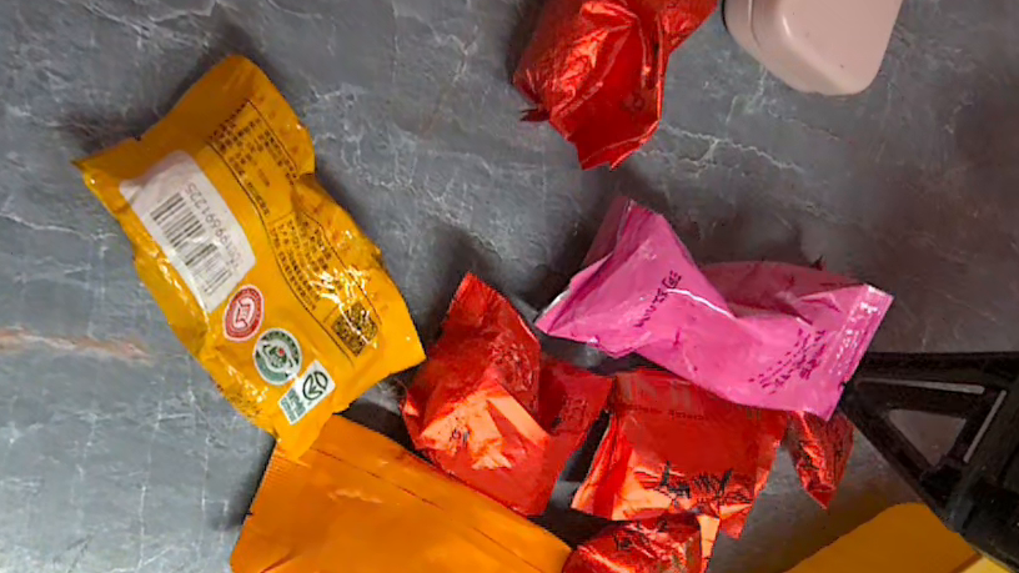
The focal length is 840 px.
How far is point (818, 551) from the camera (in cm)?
41.5
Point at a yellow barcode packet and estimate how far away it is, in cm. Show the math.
Position in the image: (261, 272)
Edge pixels: (168, 114), (347, 404)
Span in the image = sqrt((347 - 168)**2 + (404 - 114)**2) = 341 px
Physical span ~ 9.5 cm
Distance = focal length * physical span / span in the image = 840 * 9.5 / 341 = 23.4 cm
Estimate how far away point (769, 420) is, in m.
0.35
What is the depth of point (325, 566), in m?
0.26
